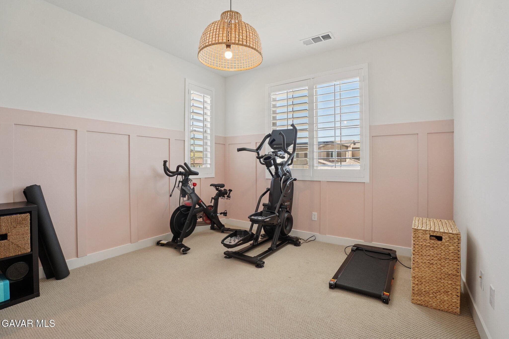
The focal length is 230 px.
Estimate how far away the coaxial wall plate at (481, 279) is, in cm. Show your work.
Opposite edges: (481, 270), (481, 289)
Real size: about 12.8 cm
Size in the image = 289 - 270 = 19 px
Distance from the camera = focal length * real size / size in the image = 230 * 12.8 / 19 = 154.9 cm
